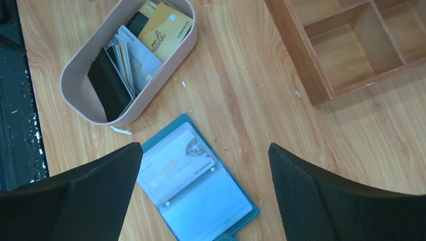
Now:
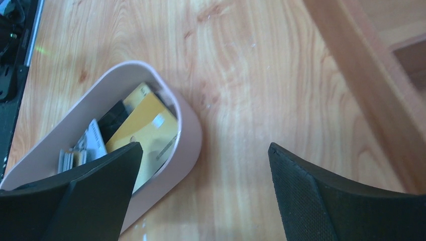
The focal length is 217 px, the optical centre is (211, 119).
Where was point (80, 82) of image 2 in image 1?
[90, 0]
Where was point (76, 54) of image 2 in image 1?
out of view
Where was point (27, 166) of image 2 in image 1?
[87, 52]
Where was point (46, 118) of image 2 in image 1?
[63, 32]
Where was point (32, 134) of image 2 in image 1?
[51, 46]
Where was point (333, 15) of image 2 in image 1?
out of view
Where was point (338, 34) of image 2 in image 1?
out of view
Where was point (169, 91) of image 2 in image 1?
out of view
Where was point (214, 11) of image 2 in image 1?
out of view
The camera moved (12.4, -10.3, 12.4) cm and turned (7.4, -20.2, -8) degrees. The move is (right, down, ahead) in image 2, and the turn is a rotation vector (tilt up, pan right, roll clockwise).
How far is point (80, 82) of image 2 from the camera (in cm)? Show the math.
Match in image 1: (90, 0)
Lens distortion: small
Without the rotation = (90, 0) rotated by (-7.4, 20.2, 8) degrees = (193, 36)
Parallax in x = 193 - 80 = 113 px
Pixels from centre = 193 - 211 = -18 px
Depth = (focal length · move right - pixels from centre · move ahead) / parallax = (217 · 12.4 - (-18) · 12.4) / 113 = (2690.8 - (-223.2)) / 113 = 2914 / 113 = 25.8 cm
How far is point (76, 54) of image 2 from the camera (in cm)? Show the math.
Match in image 1: out of view, so can't triangulate
Estimated depth ≈ 27.6 cm
